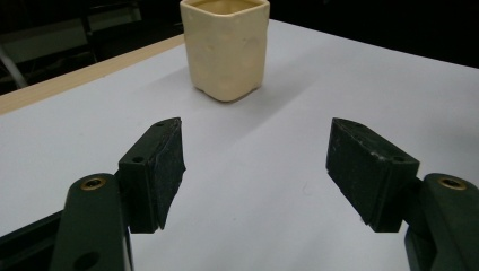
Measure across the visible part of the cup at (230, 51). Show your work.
Physical size ≈ 9.7 cm
Edge pixels: (186, 51), (266, 51)
Apparent size = 266 - 186 = 80 px
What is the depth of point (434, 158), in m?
0.247
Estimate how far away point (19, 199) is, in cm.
21.1
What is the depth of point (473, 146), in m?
0.261
